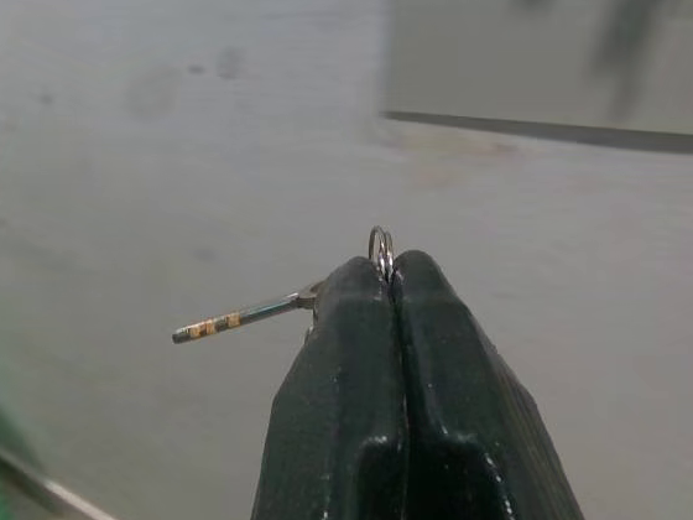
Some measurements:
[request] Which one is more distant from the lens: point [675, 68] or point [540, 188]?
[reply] point [540, 188]
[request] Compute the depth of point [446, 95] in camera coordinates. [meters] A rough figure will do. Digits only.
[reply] 0.33
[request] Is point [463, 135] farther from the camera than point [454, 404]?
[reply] Yep
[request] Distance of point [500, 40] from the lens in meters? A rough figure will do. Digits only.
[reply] 0.30
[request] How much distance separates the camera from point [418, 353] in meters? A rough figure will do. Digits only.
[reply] 0.07
